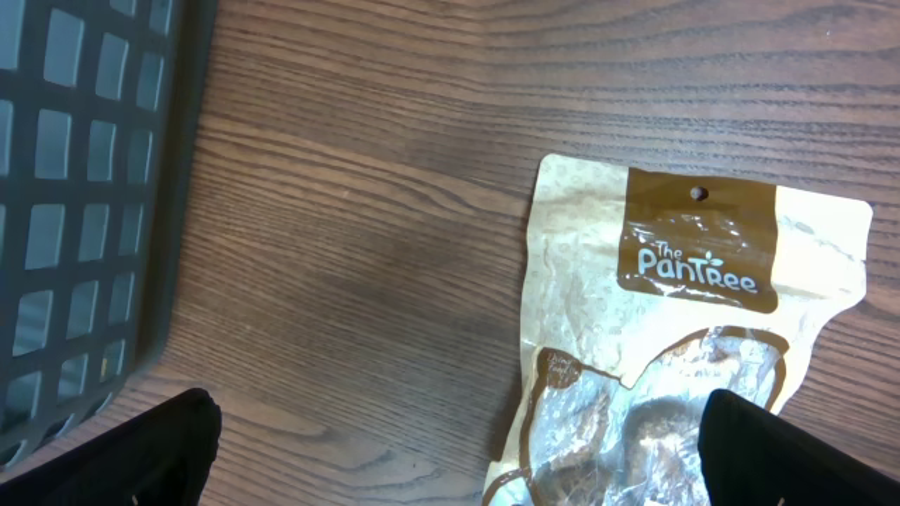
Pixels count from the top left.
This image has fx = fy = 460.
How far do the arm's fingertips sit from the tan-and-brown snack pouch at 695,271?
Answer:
162 mm
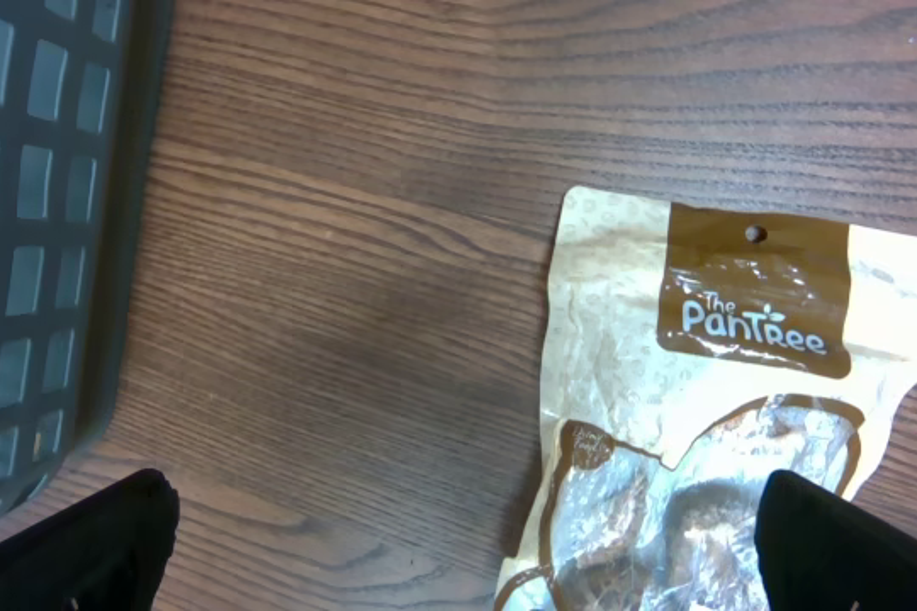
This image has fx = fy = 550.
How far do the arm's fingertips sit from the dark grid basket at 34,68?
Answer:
204 mm
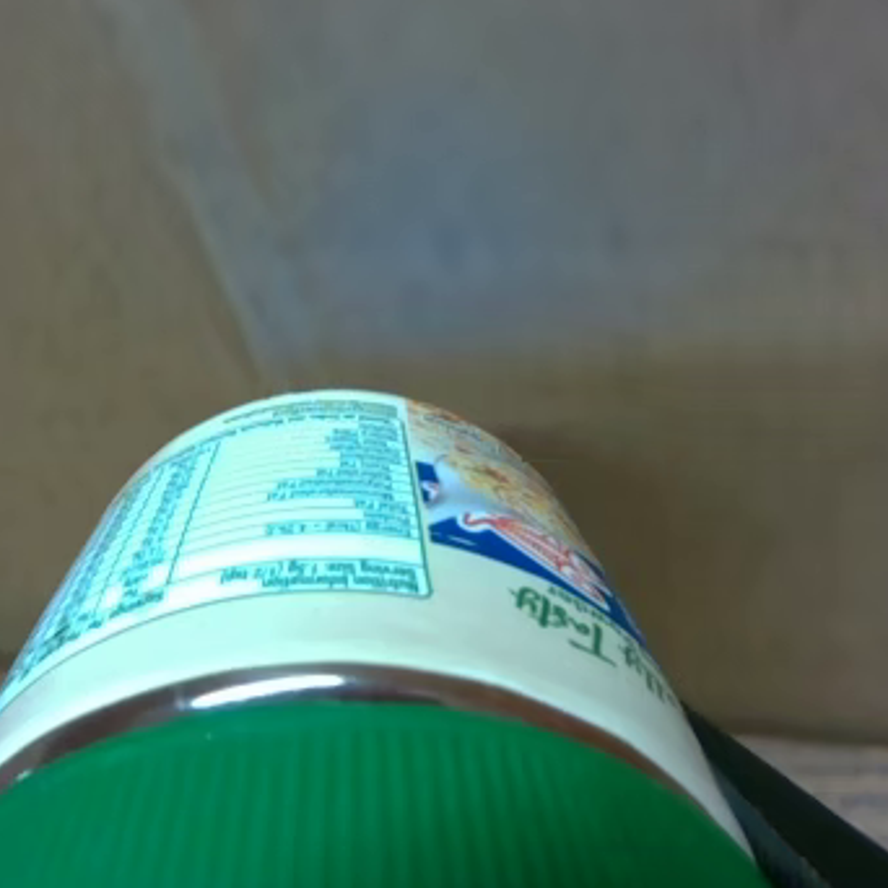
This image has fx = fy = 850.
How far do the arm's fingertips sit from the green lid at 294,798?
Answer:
44 mm
